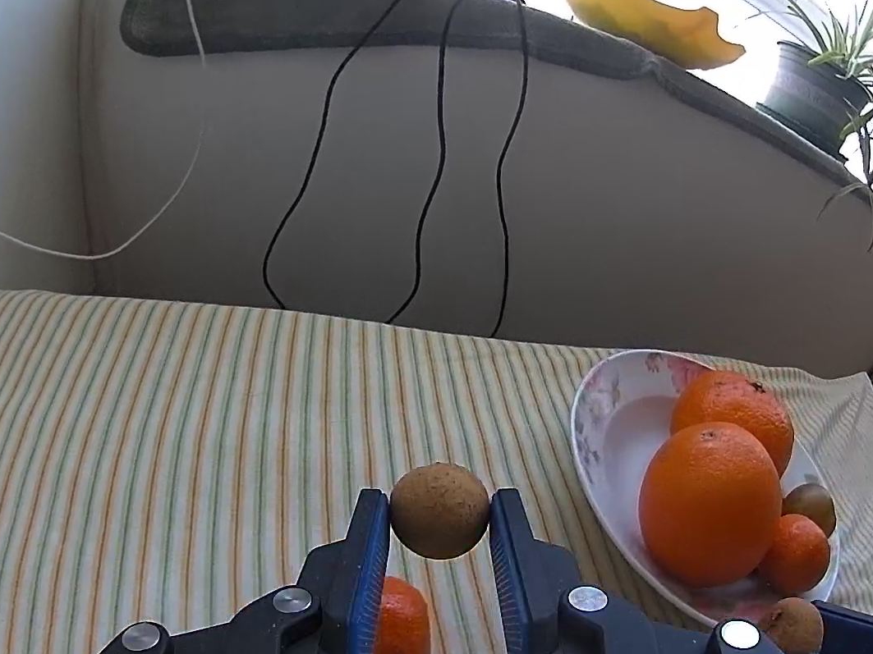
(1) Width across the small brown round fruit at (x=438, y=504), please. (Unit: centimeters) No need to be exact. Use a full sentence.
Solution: The small brown round fruit at (x=438, y=504) has a width of 2 cm.
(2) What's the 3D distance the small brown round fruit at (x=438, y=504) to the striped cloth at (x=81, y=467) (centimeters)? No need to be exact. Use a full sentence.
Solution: The small brown round fruit at (x=438, y=504) and the striped cloth at (x=81, y=467) are 16 cm apart.
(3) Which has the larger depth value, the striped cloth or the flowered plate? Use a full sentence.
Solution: Between the striped cloth and the flowered plate, the greater distance from the camera belongs to the flowered plate.
